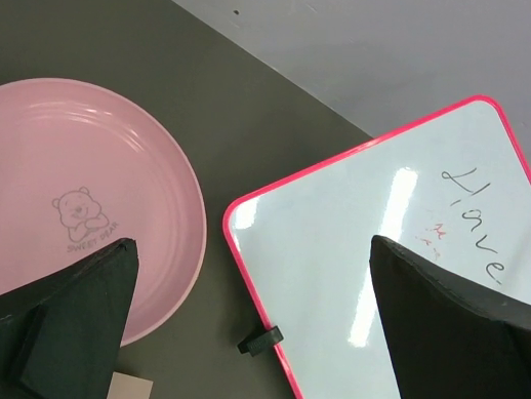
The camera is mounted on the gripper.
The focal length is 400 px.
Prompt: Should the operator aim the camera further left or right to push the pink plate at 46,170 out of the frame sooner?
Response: Right

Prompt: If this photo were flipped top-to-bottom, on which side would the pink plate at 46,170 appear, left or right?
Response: Left

